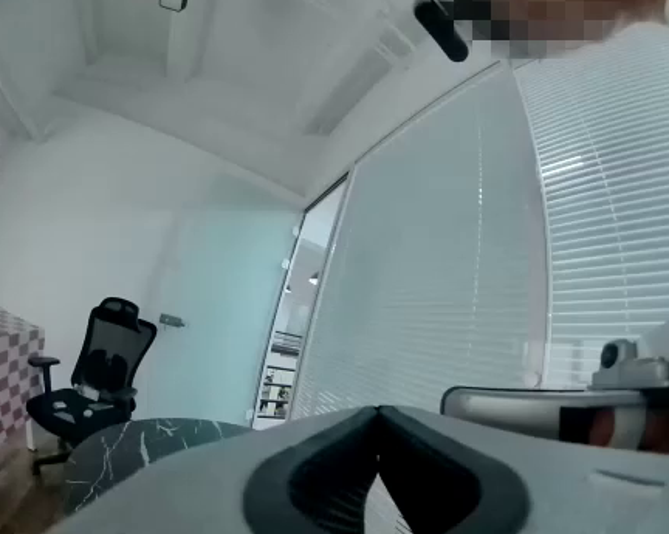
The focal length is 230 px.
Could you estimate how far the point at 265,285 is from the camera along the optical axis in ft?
7.152

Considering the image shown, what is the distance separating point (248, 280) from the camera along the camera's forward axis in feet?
6.945

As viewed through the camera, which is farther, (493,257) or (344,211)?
(344,211)

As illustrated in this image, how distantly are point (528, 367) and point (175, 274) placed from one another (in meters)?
2.294

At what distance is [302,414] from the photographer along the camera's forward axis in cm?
103.5

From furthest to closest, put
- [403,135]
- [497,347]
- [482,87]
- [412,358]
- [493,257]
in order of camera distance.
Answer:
1. [403,135]
2. [482,87]
3. [412,358]
4. [493,257]
5. [497,347]

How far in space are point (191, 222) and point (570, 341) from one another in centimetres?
245.4

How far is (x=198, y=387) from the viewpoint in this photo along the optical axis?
1749 mm

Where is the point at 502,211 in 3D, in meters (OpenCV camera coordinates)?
(0.449, -0.166, 0.535)

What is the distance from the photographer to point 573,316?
301 millimetres

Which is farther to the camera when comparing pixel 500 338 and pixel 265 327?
pixel 265 327

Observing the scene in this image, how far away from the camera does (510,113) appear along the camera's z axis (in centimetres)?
61.2

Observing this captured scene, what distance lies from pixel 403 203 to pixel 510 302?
25.83 inches

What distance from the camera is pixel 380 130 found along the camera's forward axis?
60.69 inches

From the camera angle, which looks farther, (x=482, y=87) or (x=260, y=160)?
(x=260, y=160)

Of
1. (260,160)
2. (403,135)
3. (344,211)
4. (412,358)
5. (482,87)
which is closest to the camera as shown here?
(412,358)

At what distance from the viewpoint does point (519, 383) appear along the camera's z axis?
34.3cm

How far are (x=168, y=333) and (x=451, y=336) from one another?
6.867 ft

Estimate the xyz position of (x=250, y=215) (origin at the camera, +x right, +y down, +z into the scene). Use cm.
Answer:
(-80.1, -48.8, 222.1)

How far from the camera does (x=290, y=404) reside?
1.165 m

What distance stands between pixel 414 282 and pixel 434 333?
202 millimetres

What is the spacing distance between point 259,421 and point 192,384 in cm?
71.5

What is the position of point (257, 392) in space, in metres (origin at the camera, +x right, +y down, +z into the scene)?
(-0.731, 1.115, 1.944)
